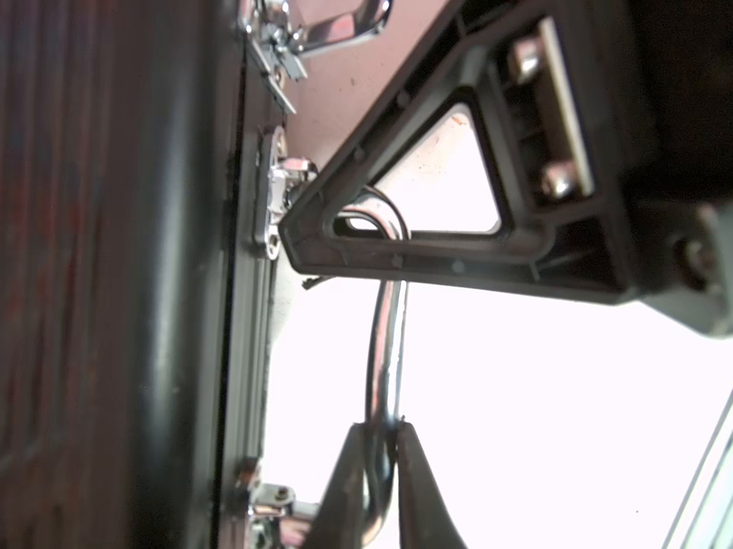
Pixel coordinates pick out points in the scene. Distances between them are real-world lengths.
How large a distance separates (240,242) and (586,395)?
0.233 meters

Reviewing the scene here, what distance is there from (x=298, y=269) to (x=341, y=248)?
0.044ft

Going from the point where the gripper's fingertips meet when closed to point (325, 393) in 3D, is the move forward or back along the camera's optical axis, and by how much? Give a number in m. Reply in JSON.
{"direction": "forward", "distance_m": 0.070}

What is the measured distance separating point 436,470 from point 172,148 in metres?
0.197

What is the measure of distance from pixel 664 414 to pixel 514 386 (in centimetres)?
13.0

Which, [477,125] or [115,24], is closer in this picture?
[115,24]

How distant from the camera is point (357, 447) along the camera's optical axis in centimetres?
8.3

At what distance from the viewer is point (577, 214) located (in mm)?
60

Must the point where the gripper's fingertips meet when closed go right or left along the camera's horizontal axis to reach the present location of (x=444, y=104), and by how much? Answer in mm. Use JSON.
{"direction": "right", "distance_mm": 17}

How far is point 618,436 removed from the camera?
0.211 m

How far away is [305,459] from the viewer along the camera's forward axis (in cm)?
16.6

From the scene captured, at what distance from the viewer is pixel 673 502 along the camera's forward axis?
225mm

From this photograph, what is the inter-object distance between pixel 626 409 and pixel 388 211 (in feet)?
0.788

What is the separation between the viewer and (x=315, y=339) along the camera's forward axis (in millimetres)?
164

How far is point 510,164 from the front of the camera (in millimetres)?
71

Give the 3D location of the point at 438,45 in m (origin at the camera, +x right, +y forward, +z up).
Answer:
(0.016, 0.067, 0.047)

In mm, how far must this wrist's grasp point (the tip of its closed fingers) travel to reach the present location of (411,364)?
83

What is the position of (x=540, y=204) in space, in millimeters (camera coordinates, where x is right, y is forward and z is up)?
(38, 66, 14)

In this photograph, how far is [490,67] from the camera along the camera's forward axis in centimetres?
6.5

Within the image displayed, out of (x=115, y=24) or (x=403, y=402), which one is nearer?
(x=115, y=24)

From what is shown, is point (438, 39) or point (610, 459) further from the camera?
point (610, 459)

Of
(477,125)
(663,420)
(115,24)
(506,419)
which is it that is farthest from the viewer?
(663,420)

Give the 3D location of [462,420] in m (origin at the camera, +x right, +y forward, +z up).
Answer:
(0.058, 0.185, -0.082)

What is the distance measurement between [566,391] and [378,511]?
0.569 feet

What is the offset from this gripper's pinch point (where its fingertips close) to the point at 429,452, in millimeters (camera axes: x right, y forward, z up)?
(34, 85, -49)

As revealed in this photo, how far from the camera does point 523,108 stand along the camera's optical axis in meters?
0.064

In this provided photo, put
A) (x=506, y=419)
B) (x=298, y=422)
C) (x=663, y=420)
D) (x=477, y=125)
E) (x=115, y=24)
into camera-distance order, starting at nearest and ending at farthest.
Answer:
1. (x=115, y=24)
2. (x=477, y=125)
3. (x=298, y=422)
4. (x=506, y=419)
5. (x=663, y=420)
